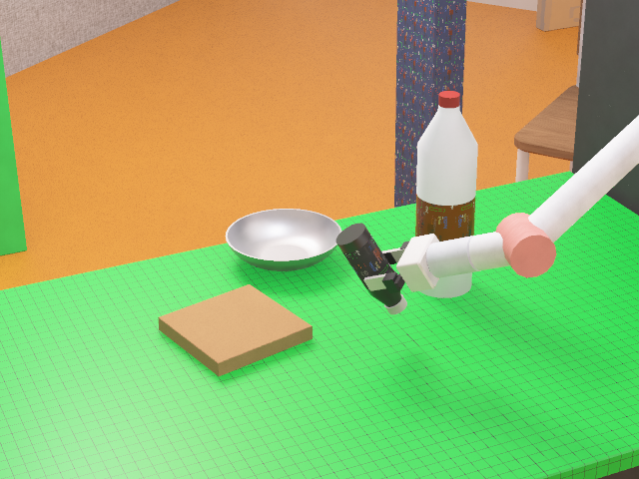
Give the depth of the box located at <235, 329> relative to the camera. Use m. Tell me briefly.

That's 1.88 meters.

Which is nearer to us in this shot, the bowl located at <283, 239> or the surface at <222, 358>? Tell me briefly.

I'd say the surface at <222, 358>.

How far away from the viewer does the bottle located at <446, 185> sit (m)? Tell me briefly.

Maybe 1.91 meters.

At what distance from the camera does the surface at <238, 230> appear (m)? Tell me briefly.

It's roughly 2.14 meters from the lens.

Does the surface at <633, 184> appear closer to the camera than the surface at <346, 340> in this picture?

No.

